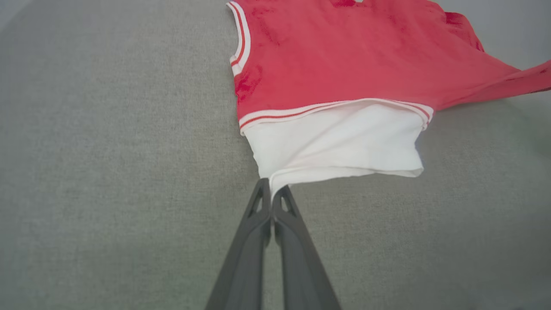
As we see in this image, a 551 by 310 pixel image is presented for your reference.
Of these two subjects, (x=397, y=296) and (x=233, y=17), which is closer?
(x=397, y=296)

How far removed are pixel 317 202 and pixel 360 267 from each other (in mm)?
67

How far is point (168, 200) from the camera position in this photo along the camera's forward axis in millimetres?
179

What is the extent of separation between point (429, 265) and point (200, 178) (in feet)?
0.745

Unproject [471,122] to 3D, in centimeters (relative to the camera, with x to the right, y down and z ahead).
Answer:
(26.2, -3.6, 27.1)

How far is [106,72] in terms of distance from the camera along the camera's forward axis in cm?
23.0

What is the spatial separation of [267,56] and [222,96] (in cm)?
7.8

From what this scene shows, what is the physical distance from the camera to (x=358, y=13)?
324 mm

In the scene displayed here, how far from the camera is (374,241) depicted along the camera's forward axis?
7.66 inches

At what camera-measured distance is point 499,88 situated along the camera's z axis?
0.268m

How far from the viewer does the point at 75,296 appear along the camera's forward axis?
0.482 feet

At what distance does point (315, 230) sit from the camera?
0.189m

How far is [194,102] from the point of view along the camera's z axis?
221 millimetres

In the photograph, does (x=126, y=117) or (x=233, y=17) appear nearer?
(x=126, y=117)

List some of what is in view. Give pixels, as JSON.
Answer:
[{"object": "white sleeve", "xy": [335, 146]}]

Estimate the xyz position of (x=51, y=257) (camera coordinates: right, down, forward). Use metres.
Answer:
(-0.173, 0.084, 0.153)

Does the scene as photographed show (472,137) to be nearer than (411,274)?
No

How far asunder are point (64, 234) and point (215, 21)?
296mm
